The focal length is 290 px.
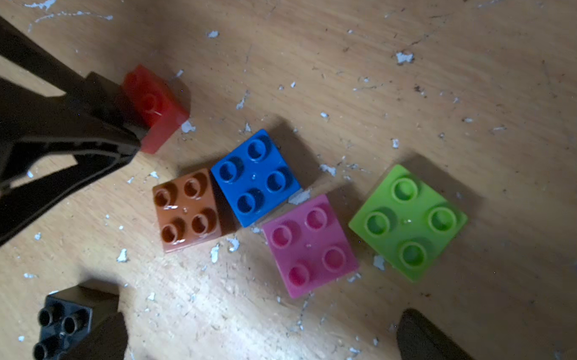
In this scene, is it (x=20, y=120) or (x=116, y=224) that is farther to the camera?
(x=116, y=224)

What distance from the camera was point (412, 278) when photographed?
0.117m

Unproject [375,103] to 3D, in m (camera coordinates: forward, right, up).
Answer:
(0.143, 0.041, 0.035)

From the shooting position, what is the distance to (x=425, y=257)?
113 millimetres

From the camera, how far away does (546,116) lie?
0.437ft

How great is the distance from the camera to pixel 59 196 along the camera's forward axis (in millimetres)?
101

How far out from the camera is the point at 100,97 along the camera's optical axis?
0.120 metres

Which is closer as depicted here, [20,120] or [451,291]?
[20,120]

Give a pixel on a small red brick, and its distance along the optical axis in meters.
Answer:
[157,107], 0.135 meters

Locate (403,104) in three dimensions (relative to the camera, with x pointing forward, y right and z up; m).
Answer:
(0.141, 0.053, 0.034)

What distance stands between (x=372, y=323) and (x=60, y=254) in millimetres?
180

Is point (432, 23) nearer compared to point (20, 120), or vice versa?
point (20, 120)

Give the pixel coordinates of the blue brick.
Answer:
(254, 178)

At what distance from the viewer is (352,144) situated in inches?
5.63

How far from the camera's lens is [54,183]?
101 millimetres

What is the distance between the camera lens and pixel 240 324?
145 mm

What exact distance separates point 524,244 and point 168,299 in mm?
166

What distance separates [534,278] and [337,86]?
111mm

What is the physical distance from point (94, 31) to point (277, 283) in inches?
7.36
